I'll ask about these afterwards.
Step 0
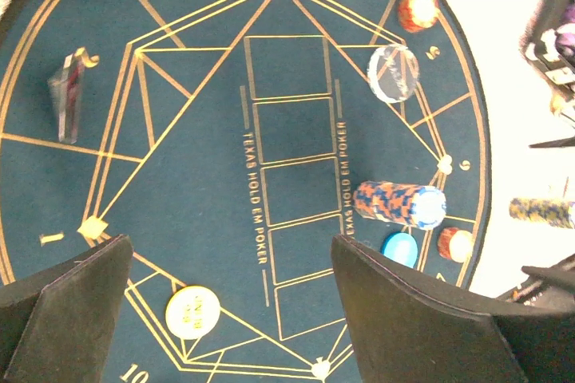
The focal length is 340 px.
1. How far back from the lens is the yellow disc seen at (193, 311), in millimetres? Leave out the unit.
323
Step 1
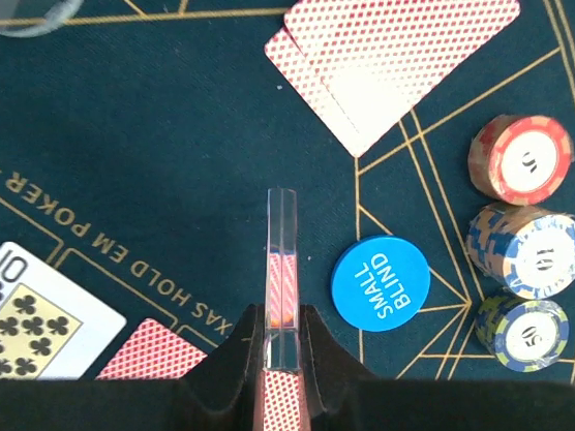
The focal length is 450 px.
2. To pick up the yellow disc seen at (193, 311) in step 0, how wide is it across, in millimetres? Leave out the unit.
52
